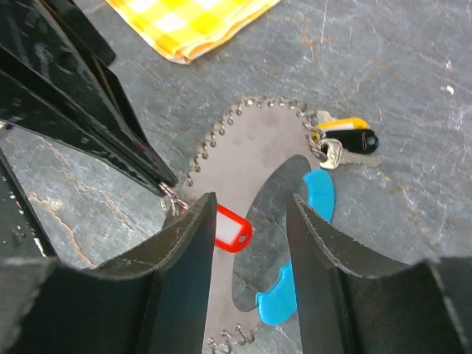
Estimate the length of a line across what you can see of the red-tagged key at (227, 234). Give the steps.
True span: about 2.2 cm
Edges: (221, 248), (237, 215)
Span in pixels = sqrt((237 - 221)^2 + (248 - 215)^2) = 37 px
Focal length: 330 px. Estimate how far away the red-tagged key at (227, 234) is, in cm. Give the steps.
Depth = focal length * true span / span in pixels = 330 * 2.2 / 37 = 19.6 cm
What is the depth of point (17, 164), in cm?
30.5
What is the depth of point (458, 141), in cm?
26.4
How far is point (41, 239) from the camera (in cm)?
27.7
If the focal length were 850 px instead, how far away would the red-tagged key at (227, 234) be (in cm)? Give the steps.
Depth = focal length * true span / span in pixels = 850 * 2.2 / 37 = 50.5 cm
